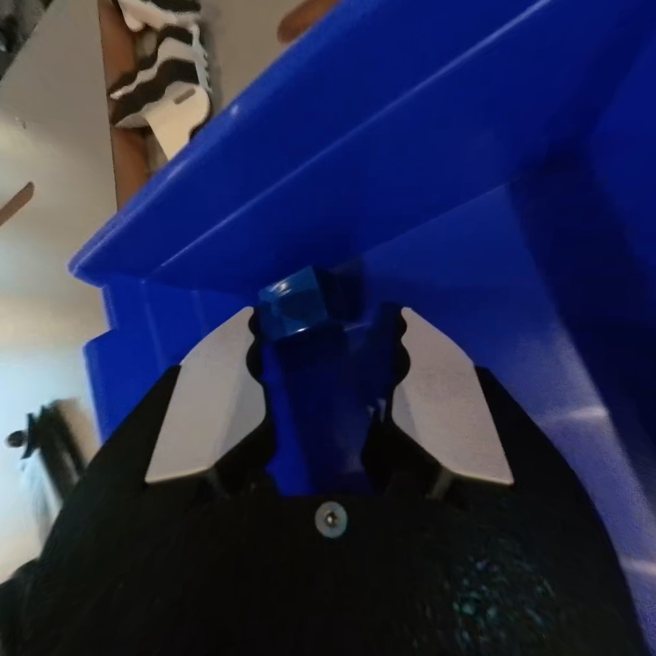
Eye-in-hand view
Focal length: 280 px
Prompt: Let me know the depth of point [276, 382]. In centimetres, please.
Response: 17.8 cm

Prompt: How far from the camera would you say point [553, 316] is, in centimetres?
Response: 12.3 cm

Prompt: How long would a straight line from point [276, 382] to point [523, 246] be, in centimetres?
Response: 15.3 cm

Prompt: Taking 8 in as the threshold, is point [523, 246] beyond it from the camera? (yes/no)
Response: no

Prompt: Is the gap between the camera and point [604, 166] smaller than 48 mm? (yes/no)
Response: no

